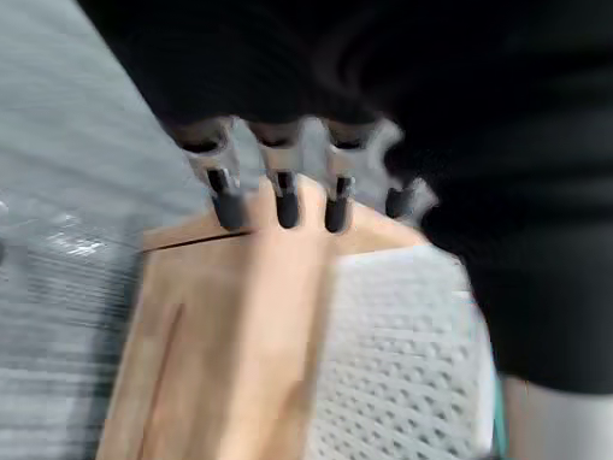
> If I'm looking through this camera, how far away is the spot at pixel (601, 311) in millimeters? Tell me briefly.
Relative to the camera, the spot at pixel (601, 311) sits at a depth of 79 millimeters.
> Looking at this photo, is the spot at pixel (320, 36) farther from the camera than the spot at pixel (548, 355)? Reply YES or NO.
NO
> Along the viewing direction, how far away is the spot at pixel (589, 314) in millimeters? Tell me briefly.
Along the camera's viewing axis, the spot at pixel (589, 314) is 81 millimeters out.
